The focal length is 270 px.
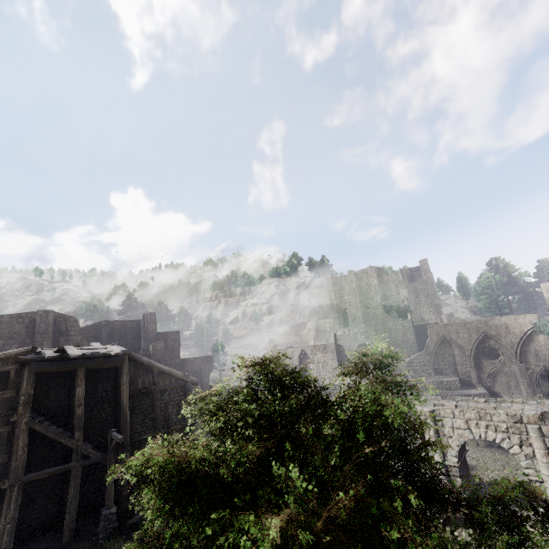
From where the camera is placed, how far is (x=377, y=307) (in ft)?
153

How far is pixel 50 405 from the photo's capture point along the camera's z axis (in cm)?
1580

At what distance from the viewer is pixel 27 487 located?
14.3 metres

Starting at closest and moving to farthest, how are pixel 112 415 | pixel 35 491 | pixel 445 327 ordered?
pixel 35 491 < pixel 112 415 < pixel 445 327

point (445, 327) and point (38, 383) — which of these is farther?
point (445, 327)

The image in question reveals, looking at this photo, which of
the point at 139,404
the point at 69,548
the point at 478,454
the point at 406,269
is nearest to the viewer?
the point at 69,548

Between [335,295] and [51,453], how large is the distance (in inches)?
2064

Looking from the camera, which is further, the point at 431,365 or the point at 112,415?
the point at 431,365

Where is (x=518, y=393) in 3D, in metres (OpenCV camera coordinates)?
(25.02, 12.18, 28.14)

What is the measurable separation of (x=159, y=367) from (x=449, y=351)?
3170cm

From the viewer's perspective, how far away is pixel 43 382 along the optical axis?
15.9 metres

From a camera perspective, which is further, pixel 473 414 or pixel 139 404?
pixel 139 404

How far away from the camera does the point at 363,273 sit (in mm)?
58406

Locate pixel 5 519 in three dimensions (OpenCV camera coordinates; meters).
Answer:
(-11.86, 10.80, 12.11)

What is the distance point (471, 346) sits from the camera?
30844mm

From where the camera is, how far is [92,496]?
52.3 ft

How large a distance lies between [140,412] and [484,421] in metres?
20.7

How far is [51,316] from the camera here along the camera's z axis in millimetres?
26625

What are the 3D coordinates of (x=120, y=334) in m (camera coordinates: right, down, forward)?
(-21.12, 8.18, 37.66)

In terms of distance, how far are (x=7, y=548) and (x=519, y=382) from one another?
40091mm

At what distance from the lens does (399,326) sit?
4469 cm

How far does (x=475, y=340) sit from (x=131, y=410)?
3439 centimetres

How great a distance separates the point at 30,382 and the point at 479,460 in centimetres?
2844
